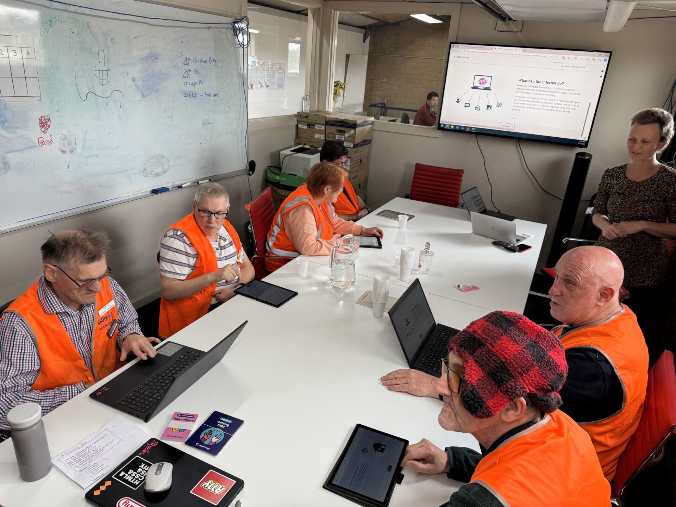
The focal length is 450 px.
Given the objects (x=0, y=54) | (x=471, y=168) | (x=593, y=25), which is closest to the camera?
(x=0, y=54)

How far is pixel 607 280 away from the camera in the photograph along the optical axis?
1623mm

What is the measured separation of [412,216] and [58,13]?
2.82 m

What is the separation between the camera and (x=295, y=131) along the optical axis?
525 centimetres

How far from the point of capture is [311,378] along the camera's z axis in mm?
1680

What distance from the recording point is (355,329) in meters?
2.04

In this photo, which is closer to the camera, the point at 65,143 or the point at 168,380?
the point at 168,380

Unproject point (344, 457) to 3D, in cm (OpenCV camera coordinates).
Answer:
(2, 61, 134)

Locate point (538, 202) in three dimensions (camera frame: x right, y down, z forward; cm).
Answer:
(218, -55, 487)

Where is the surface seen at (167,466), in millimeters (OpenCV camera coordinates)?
(-450, 562, 1179)

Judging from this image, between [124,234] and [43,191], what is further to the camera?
[124,234]

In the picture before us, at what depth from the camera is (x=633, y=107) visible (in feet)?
14.1

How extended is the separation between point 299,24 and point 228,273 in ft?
13.3

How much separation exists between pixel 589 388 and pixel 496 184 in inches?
151

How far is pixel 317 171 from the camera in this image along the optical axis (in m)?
2.99

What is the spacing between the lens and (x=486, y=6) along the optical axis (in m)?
3.49

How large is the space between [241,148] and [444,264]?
2.42 metres

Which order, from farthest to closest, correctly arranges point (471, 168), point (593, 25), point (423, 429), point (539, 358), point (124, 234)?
1. point (471, 168)
2. point (593, 25)
3. point (124, 234)
4. point (423, 429)
5. point (539, 358)

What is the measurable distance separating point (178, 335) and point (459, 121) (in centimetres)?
401

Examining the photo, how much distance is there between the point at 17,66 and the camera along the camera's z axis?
238 cm

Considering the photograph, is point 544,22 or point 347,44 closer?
point 544,22

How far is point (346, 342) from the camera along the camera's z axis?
1940 mm

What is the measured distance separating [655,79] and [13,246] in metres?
5.32
